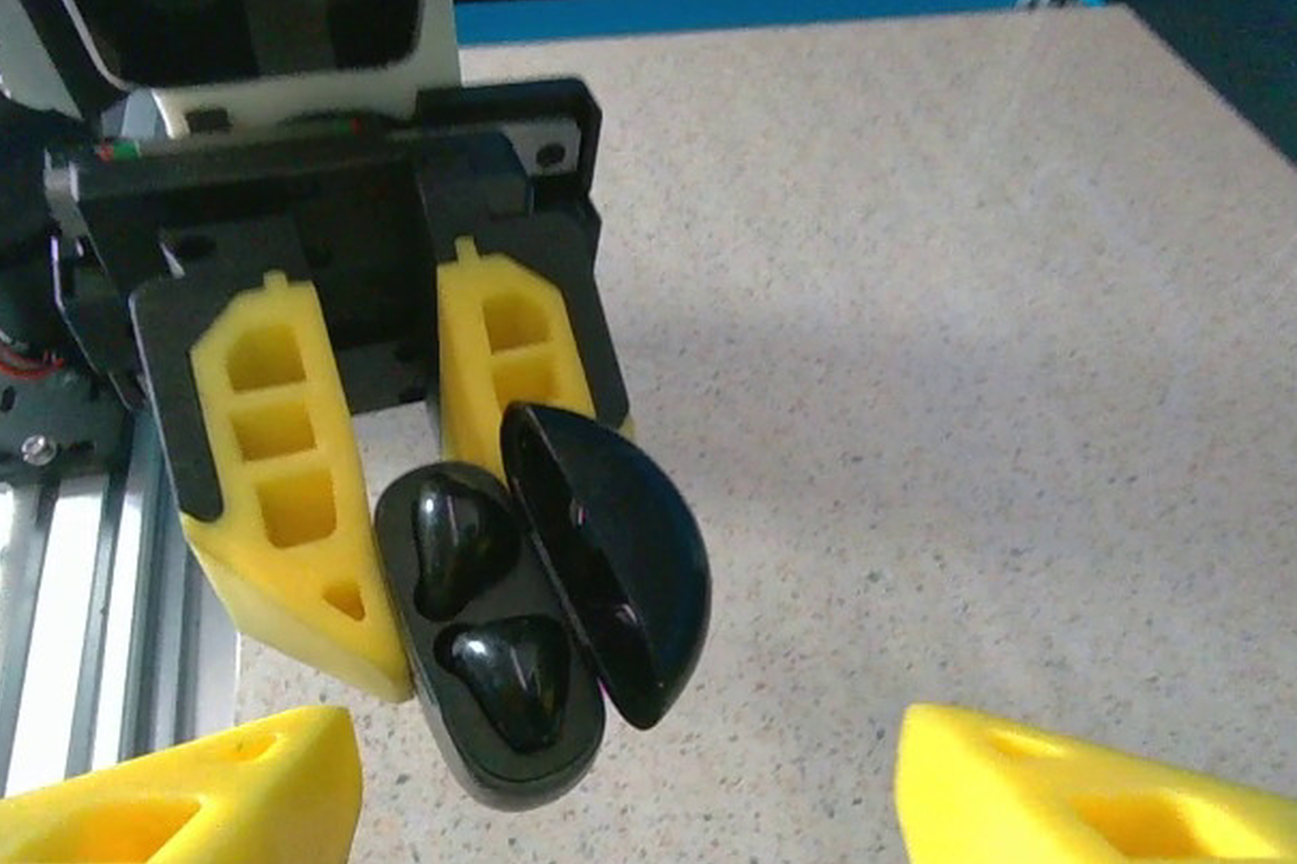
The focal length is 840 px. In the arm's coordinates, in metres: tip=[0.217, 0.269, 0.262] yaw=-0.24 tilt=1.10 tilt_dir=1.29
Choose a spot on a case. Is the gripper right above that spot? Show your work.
Case: pixel (487, 755)
Going straight down, the gripper lands at: (616, 782)
Gap right in the image ≈ -0.016 m
Gap up in the image ≈ 0.002 m
Image right, in the arm's axes = (cos(yaw), sin(yaw)) = (cos(-0.24), sin(-0.24)) = (0.971, -0.238)
Image up, in the arm's axes = (-sin(yaw), cos(yaw)) = (0.238, 0.971)
Move = gap right · image right + gap up · image up = -0.016 · (0.971, -0.238) + 0.002 · (0.238, 0.971) = (-0.015, 0.006) m
New position = tip + move = (0.217, 0.269) + (-0.015, 0.006) = (0.202, 0.275) m
Length of the move = √((-0.015)² + 0.006²) = 0.016 m
Lined up (within 0.02 m)? 0.016 < 0.02, so yes
